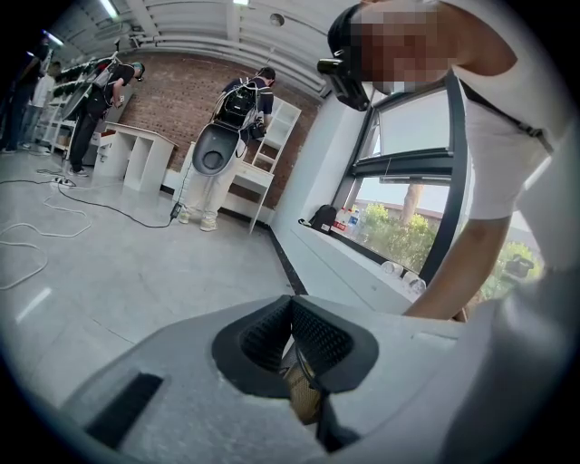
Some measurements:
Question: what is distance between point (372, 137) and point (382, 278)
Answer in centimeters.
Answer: around 144.0 cm

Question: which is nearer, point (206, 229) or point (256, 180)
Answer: point (206, 229)

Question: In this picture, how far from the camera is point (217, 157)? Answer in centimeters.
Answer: around 88.7 cm

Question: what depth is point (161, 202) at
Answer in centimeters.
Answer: around 124.5 cm

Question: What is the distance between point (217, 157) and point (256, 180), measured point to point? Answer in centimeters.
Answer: around 59.1 cm

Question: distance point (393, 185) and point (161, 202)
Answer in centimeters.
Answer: around 228.5 cm

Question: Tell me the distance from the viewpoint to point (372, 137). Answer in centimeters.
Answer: around 111.9 cm

